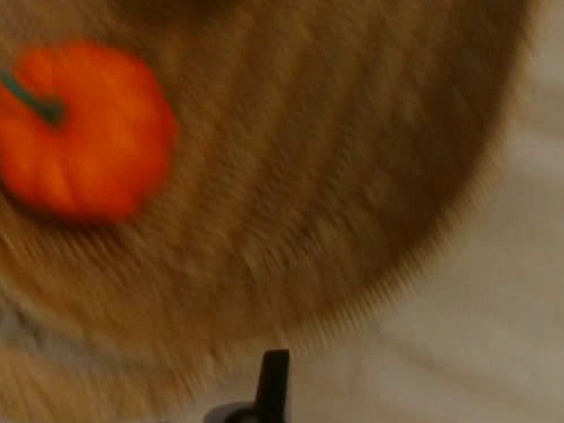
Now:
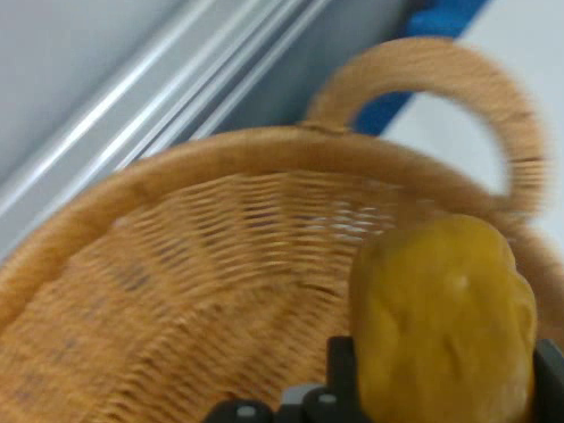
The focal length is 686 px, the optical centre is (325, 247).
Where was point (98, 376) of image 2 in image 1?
out of view
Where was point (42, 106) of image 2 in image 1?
out of view
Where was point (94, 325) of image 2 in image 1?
out of view
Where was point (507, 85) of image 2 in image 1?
out of view
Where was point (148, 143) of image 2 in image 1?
out of view
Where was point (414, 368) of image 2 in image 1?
out of view
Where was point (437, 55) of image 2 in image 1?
out of view
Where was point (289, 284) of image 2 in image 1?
out of view
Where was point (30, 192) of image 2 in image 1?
out of view
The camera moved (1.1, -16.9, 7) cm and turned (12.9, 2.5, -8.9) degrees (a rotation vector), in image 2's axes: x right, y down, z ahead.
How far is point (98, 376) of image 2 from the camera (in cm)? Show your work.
Match in image 1: out of view, so can't triangulate
Estimated depth: about 32.6 cm
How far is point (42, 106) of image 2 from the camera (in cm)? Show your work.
Match in image 1: out of view, so can't triangulate
Estimated depth: about 44.2 cm
